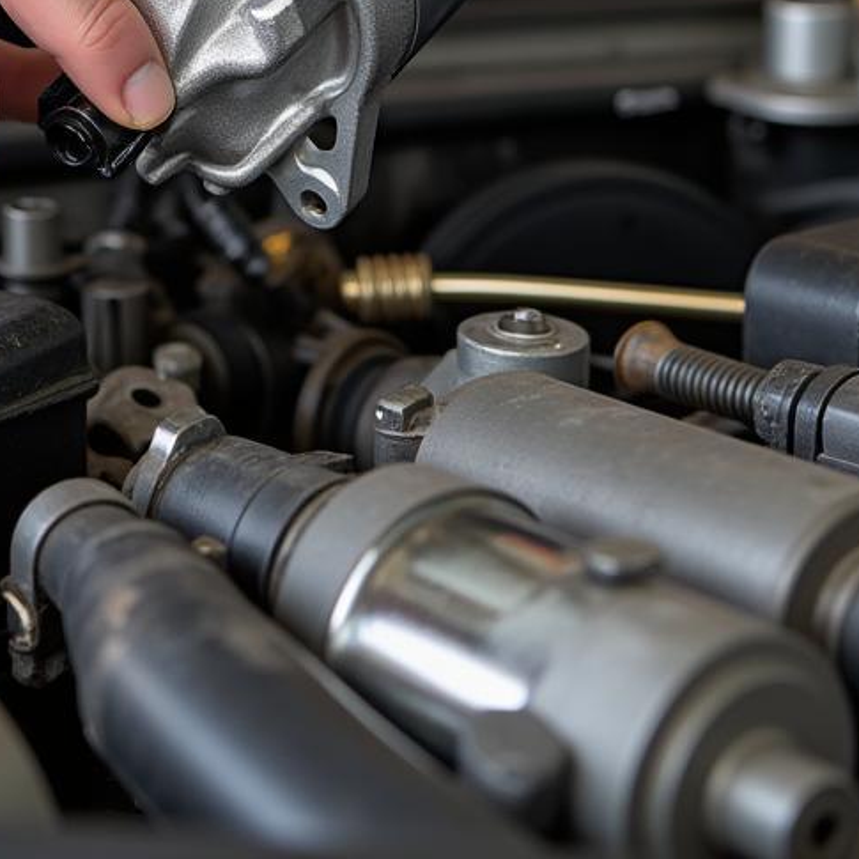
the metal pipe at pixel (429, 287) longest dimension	10.9 cm.
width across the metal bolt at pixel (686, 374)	1.4 cm.
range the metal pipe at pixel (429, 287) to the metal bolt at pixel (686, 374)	12.1 cm.
